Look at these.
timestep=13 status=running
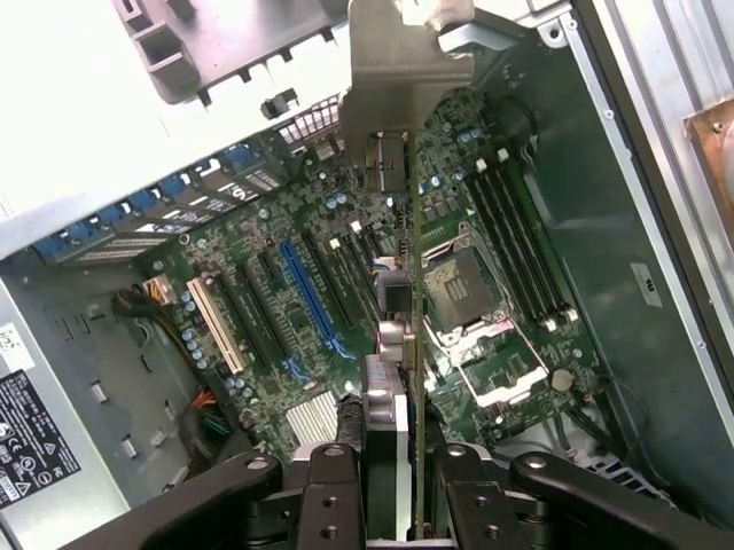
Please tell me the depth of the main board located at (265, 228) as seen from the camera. Roughly 38.2 cm.
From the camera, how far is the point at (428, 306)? Roughly 38.9 cm.
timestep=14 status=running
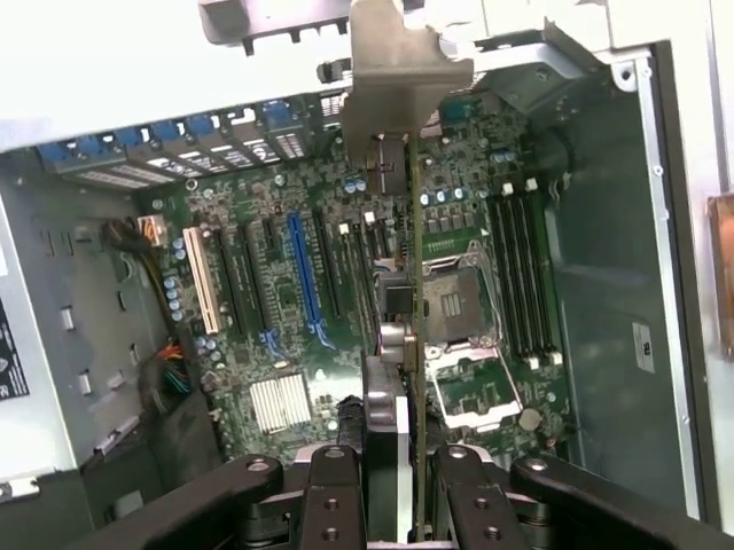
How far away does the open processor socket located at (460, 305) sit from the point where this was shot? Roughly 38.2 cm.
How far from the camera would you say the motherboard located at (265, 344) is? Roughly 37.7 cm.
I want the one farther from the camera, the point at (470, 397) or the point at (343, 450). The point at (470, 397).
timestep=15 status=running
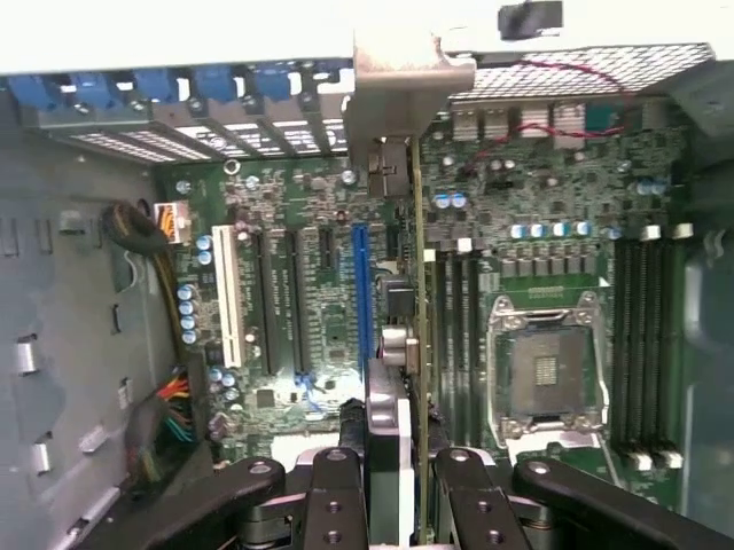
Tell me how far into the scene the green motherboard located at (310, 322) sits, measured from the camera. Roughly 28.3 cm.
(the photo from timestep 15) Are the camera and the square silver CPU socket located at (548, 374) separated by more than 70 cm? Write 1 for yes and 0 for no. 0
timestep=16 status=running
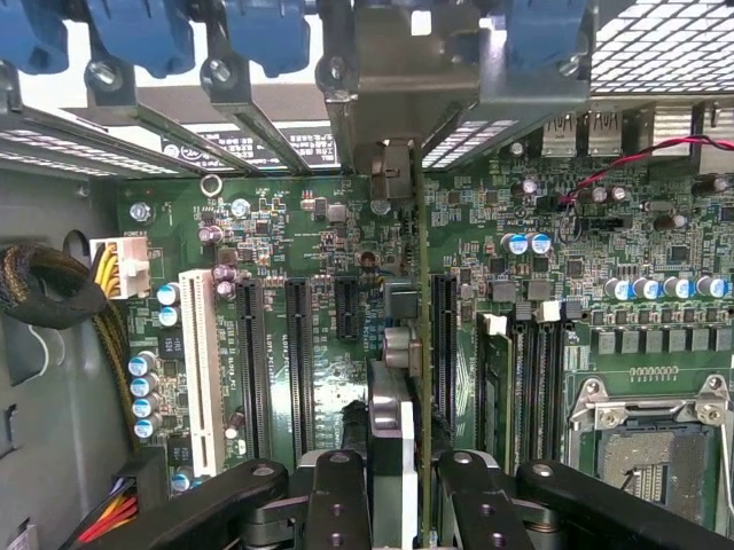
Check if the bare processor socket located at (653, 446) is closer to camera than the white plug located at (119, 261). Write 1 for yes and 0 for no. 0
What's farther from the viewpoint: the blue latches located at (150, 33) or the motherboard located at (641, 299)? The motherboard.
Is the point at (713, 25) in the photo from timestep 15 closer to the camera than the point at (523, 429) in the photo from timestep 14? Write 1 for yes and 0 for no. 1
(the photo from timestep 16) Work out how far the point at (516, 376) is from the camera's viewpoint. Roughly 19.7 cm.
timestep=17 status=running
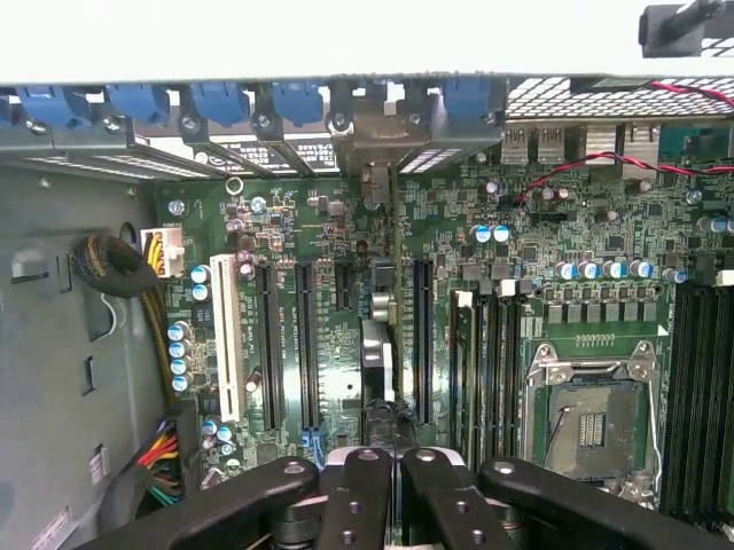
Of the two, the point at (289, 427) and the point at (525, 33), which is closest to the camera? The point at (525, 33).
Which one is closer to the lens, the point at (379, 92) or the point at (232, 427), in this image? The point at (379, 92).
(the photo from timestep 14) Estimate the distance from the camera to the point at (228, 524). Roughly 9.0 cm.
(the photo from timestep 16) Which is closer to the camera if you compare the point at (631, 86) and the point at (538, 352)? The point at (631, 86).
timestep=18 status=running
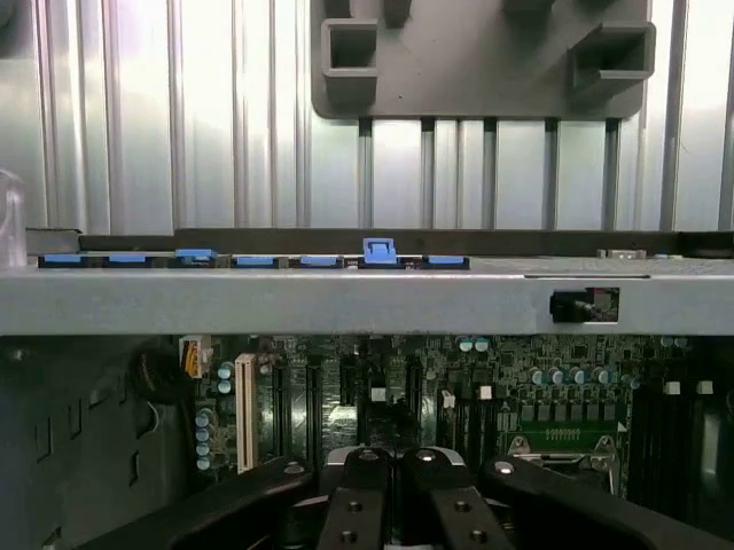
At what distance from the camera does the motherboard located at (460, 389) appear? Roughly 27.0 cm.
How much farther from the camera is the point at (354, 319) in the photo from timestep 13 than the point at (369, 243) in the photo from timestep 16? 19.5 cm.
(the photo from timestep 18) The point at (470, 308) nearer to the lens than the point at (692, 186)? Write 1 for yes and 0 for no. 1
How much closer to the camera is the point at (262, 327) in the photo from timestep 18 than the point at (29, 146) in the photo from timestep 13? 26.5 cm.
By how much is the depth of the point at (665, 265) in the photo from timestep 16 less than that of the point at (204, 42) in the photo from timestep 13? 18.7 cm.
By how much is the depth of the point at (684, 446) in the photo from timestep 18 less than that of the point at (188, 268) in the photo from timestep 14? 8.1 cm.
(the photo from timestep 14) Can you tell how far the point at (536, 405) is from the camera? Roughly 39.7 cm.
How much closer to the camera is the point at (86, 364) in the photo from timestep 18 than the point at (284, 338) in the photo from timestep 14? 19.8 cm.
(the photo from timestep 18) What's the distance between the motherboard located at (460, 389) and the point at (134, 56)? Roughly 28.7 cm.
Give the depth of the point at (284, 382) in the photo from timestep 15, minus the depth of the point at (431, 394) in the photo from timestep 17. 4.3 cm.
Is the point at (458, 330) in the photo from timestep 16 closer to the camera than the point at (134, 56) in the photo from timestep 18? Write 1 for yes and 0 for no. 1
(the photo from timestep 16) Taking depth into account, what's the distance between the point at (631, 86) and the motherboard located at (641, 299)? Roughly 9.5 cm.
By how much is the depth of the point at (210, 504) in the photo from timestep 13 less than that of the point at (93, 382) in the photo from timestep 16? 9.3 cm.
